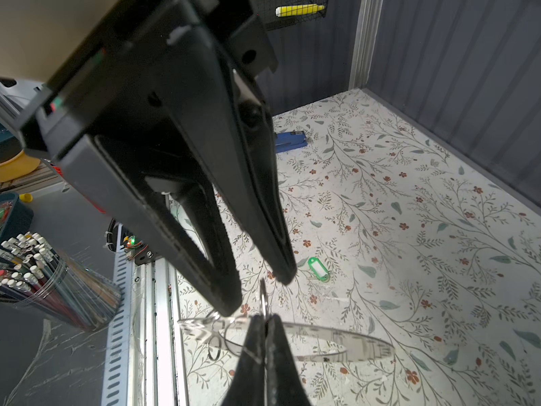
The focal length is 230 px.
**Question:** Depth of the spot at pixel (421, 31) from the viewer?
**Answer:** Looking through the camera, the spot at pixel (421, 31) is about 58.4 cm away.

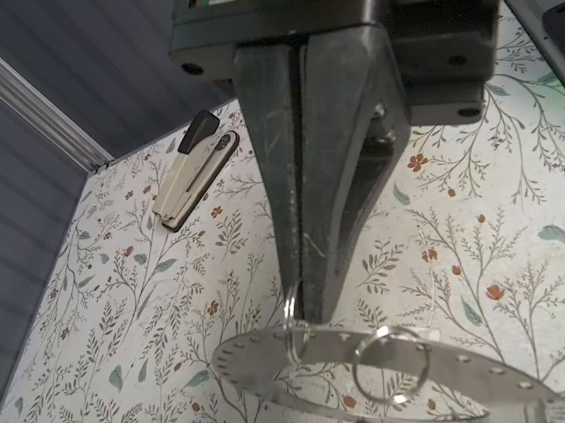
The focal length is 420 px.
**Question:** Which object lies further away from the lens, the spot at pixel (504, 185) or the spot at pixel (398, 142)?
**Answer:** Seen from the camera, of the spot at pixel (504, 185) and the spot at pixel (398, 142) the further one is the spot at pixel (504, 185).

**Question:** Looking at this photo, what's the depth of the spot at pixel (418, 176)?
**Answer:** From the look of it, the spot at pixel (418, 176) is 40.8 cm from the camera.

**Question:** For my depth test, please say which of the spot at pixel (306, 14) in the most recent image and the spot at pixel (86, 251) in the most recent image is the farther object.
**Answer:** Comparing the spot at pixel (306, 14) in the most recent image with the spot at pixel (86, 251) in the most recent image, the object at greater depth is the spot at pixel (86, 251) in the most recent image.

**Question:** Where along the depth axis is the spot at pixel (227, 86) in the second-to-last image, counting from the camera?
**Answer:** The z-distance from the camera to the spot at pixel (227, 86) in the second-to-last image is 7.0 cm.

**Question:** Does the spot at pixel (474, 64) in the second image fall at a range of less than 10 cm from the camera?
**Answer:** No

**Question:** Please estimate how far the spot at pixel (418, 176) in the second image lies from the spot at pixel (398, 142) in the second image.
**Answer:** The segment joining the spot at pixel (418, 176) in the second image and the spot at pixel (398, 142) in the second image has a length of 26.8 cm.

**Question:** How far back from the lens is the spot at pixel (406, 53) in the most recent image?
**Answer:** Relative to the camera, the spot at pixel (406, 53) in the most recent image sits at a depth of 13.5 cm.

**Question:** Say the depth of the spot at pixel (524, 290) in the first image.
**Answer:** The z-distance from the camera to the spot at pixel (524, 290) in the first image is 37.9 cm.

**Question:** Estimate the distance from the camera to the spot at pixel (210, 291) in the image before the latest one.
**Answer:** Along the camera's viewing axis, the spot at pixel (210, 291) in the image before the latest one is 8.7 cm out.

